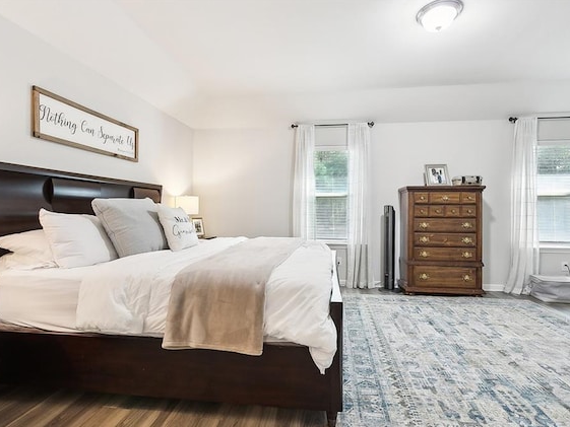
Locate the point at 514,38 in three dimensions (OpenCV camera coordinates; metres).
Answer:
(2.03, -1.55, 2.57)

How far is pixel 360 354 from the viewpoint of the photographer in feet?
7.02

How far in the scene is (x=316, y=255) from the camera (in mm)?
2276

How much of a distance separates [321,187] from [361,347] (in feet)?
8.37

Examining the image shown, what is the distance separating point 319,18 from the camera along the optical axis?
239cm

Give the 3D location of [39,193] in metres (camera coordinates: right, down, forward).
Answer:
(-1.68, -0.14, 2.11)

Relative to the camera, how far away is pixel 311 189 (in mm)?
4297

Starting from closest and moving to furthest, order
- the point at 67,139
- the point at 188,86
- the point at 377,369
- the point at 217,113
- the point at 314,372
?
the point at 314,372 → the point at 377,369 → the point at 67,139 → the point at 188,86 → the point at 217,113

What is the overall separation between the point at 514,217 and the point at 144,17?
470 centimetres

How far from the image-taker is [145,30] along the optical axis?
8.44 feet

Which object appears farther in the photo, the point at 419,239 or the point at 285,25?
the point at 419,239

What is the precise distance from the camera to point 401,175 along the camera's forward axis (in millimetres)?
4198

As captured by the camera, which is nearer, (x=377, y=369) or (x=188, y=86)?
(x=377, y=369)

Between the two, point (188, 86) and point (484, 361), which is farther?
point (188, 86)

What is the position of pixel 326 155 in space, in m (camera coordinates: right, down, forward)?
(0.61, -0.84, 4.34)

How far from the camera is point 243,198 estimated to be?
454cm

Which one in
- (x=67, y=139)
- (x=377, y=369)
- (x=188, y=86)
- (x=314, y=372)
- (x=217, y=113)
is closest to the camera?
(x=314, y=372)

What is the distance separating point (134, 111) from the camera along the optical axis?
319cm

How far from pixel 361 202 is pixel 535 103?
248cm

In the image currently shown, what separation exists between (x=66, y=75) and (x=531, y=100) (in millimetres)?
4934

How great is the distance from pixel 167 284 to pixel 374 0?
2379mm

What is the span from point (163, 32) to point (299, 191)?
2431mm

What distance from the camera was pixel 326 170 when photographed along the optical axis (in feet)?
14.3
